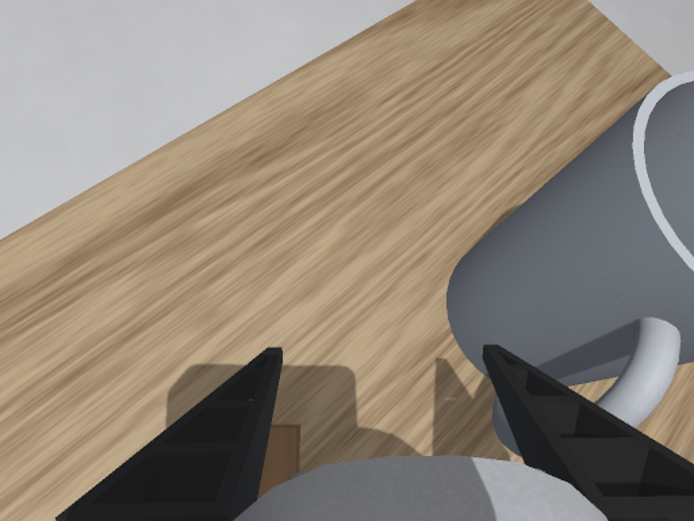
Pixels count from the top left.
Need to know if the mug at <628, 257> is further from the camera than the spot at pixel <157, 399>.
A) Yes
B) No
B
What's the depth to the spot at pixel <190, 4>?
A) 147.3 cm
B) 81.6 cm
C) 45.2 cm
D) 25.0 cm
D
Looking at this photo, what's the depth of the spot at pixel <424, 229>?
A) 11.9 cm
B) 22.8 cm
B
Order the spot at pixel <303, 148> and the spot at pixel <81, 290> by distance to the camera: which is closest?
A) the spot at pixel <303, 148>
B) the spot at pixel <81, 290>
B
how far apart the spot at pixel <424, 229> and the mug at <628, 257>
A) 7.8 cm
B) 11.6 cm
B
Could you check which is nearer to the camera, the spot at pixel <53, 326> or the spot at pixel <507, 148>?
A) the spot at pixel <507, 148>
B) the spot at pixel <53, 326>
B
